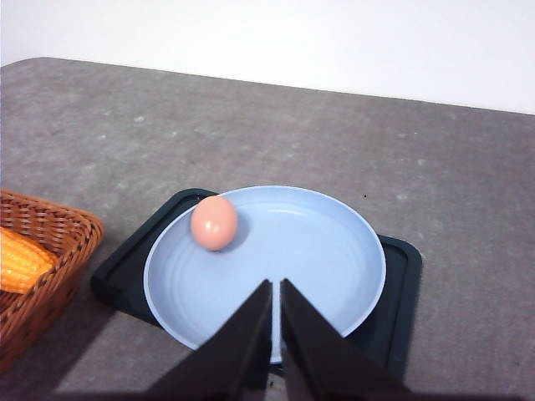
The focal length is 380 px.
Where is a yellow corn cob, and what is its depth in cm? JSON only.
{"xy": [25, 261], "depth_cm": 29.3}
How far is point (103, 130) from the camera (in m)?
0.57
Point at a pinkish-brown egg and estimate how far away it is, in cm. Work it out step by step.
Position in the image: (214, 217)
Opposite edges: (214, 196), (214, 250)
Apparent size = 250 - 196 = 54 px
Physical size ~ 5.0 cm
Distance = focal length * physical size / apparent size = 380 * 5.0 / 54 = 35.2 cm
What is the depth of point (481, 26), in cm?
54.7
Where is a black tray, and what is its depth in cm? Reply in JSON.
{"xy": [383, 336], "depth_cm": 28.7}
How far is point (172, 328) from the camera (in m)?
0.27
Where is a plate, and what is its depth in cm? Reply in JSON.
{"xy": [298, 234], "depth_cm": 36.8}
